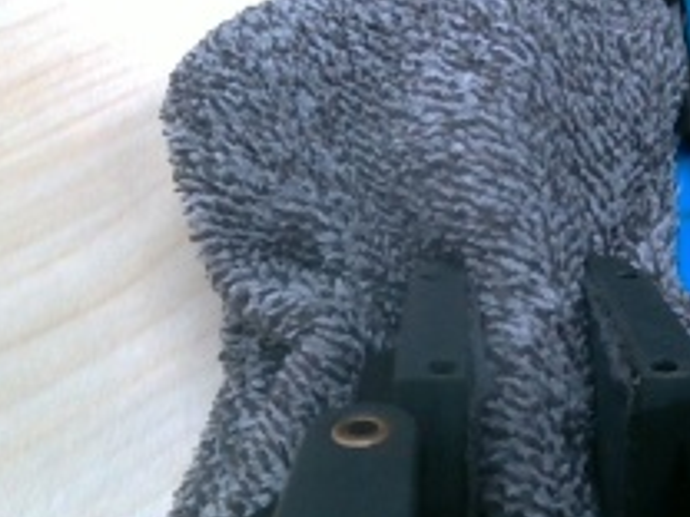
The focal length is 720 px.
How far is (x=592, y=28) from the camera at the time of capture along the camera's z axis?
95 mm

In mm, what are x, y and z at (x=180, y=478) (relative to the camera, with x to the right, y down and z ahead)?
(-26, 35, 119)

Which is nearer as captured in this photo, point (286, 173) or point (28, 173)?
point (286, 173)

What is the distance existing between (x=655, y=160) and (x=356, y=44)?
0.145 ft

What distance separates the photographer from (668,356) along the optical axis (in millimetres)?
67

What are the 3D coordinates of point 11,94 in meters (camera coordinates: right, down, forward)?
(-0.066, -0.033, 0.157)

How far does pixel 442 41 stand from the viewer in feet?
0.306

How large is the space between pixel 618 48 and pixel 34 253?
107 millimetres

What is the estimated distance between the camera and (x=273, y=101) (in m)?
0.096

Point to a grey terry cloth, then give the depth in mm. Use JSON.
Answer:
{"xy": [466, 124], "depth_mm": 88}

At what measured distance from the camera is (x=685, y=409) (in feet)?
0.214

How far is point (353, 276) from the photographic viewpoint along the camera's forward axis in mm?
89

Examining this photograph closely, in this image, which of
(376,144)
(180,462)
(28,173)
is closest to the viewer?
(376,144)

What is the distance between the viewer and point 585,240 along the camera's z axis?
0.286ft

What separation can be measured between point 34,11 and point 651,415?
0.513ft

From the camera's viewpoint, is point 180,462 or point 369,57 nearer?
point 369,57

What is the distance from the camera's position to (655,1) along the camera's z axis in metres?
0.101

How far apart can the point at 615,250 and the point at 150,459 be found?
3.15 inches
